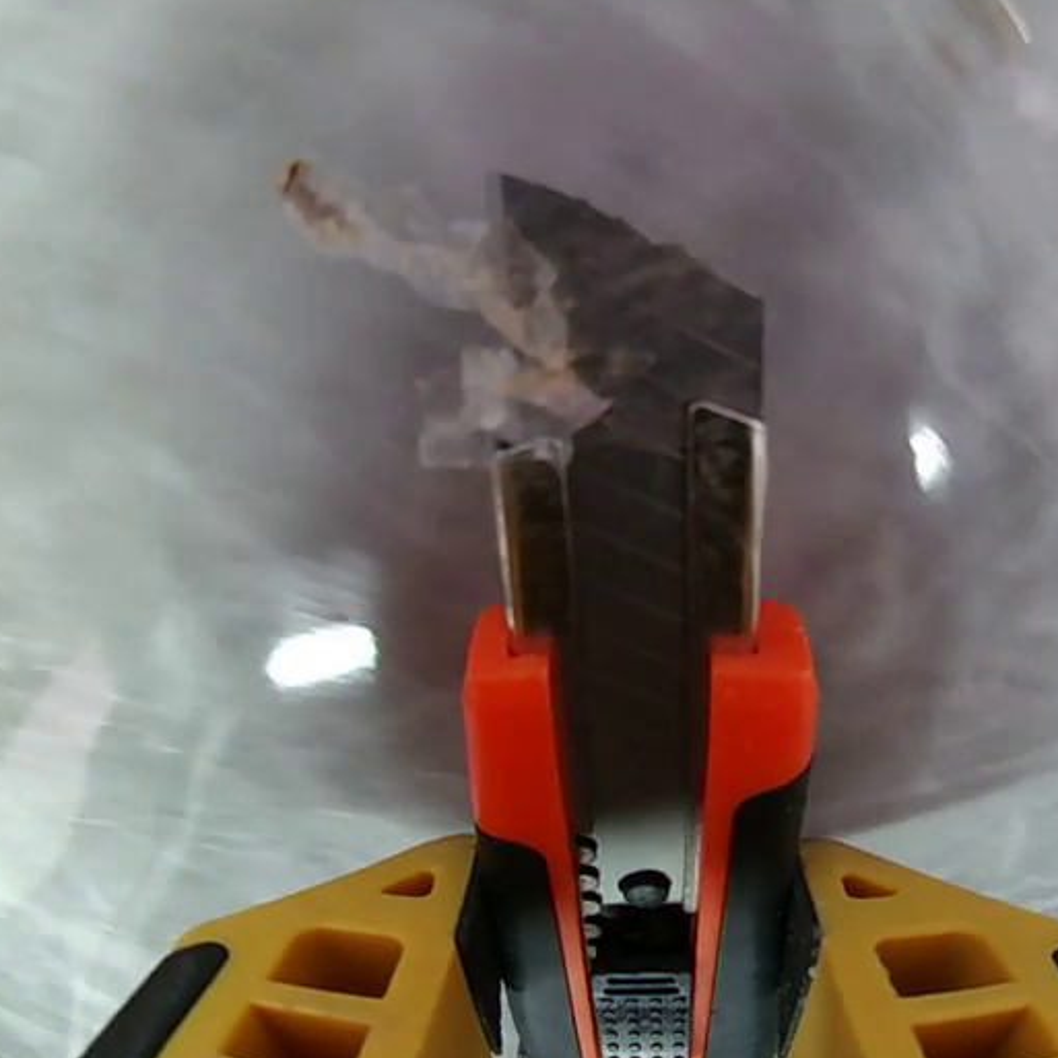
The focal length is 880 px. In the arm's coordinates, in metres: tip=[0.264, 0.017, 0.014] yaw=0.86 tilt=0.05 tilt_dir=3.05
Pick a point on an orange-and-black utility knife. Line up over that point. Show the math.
Orange-and-black utility knife: pixel (638, 902)
Where the gripper would land: (653, 872)
Gap right in the picture ≈ -0.002 m
Gap up in the picture ≈ 0.005 m (as if seen from straight overhead; perspective puts the point's pixel below the landing spot)
Picture right, in the arm's axes = (cos(yaw), sin(yaw)) = (cos(0.86), sin(0.86)) = (0.652, 0.758)
Picture up, in the arm's axes = (-sin(yaw), cos(yaw)) = (-0.758, 0.652)
Move = gap right × picture right + gap up × picture up = -0.002 × (0.652, 0.758) + 0.005 × (-0.758, 0.652) = (-0.005, 0.002) m
Target = tip + move = (0.264, 0.017) + (-0.005, 0.002) = (0.259, 0.019) m
Length of the move = √((-0.005)² + 0.002²) = 0.005 m
Lined up before moving (within 0.02 m)? 0.005 < 0.02, so yes
